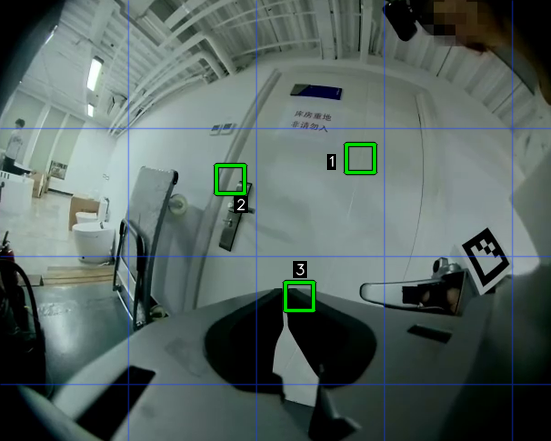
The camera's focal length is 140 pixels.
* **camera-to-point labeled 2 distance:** 662 millimeters
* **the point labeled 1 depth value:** 494 millimeters
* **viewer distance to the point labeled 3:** 89 millimeters
